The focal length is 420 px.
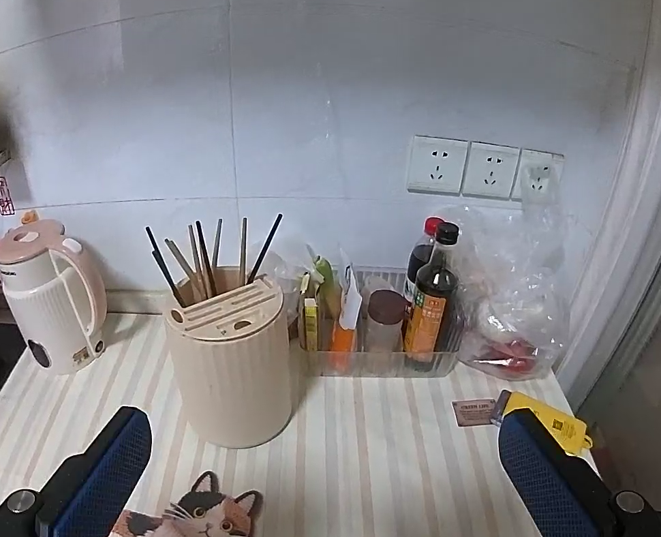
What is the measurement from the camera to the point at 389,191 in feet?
2.054

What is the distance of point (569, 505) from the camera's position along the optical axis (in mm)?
70

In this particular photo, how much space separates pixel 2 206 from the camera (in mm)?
607

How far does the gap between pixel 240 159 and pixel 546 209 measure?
497 millimetres

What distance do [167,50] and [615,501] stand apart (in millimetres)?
625

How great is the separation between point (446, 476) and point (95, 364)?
1.904 ft

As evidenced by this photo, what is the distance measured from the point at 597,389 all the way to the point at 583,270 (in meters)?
0.227

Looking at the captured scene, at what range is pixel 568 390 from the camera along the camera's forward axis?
683 millimetres

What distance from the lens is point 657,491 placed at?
451 mm

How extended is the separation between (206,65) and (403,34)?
268 mm

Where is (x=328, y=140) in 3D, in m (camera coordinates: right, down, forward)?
(-0.002, -0.184, 0.579)

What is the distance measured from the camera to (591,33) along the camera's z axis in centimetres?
46.3

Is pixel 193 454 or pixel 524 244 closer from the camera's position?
pixel 193 454

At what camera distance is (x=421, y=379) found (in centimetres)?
63.4

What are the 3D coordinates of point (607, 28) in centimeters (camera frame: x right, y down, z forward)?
(41.9, -37.0, 45.4)

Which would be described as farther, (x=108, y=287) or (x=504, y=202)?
(x=108, y=287)

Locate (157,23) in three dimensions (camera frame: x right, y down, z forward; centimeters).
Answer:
(-23.3, -34.0, 46.8)

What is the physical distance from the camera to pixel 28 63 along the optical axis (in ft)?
1.537

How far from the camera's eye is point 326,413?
1.887 ft

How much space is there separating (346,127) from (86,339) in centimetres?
52.8

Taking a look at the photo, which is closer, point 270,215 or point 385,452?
point 385,452

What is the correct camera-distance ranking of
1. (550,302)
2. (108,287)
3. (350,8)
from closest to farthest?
(350,8) → (550,302) → (108,287)

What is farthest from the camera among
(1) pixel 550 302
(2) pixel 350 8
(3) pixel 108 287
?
(3) pixel 108 287
